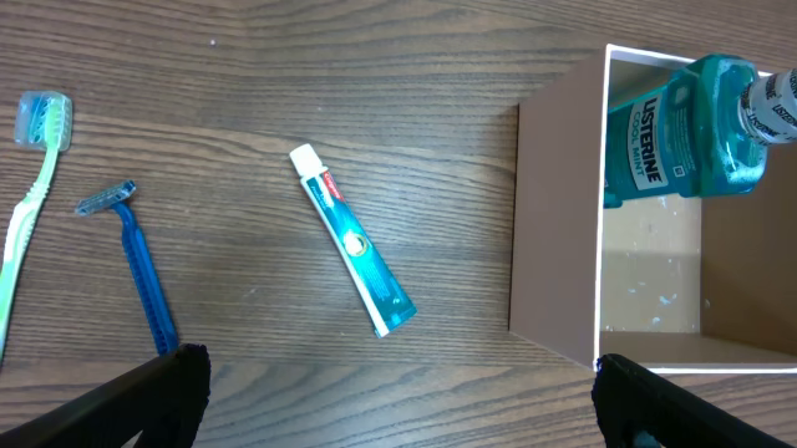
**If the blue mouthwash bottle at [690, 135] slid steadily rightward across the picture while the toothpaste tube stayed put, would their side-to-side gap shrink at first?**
No.

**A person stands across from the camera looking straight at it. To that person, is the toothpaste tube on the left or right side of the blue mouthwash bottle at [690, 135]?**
Right.

